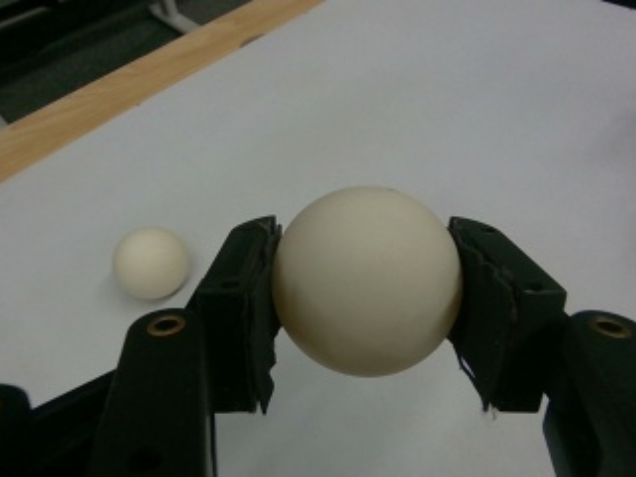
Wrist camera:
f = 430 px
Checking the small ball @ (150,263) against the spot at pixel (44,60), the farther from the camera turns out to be the spot at pixel (44,60).
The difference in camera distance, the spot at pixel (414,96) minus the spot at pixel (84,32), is -1.318 m.
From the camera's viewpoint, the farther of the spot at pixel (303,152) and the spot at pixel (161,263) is the spot at pixel (303,152).
